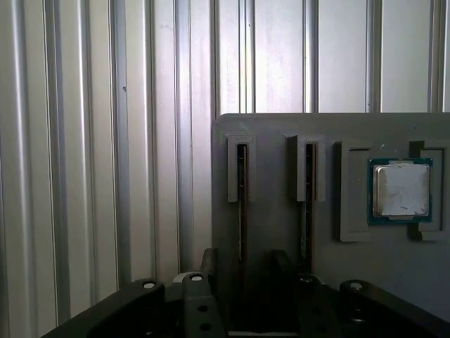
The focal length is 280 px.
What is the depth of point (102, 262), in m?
0.177
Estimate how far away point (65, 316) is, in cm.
17.9
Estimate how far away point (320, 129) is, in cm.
16.6
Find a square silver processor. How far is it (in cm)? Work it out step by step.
Location: (401, 181)
Endpoints: (401, 161), (401, 218)
Size in the image = 218 - 161 = 57 px
True size ≈ 3.3 cm
Depth = focal length * true size / size in the image = 280 * 3.3 / 57 = 16.2 cm
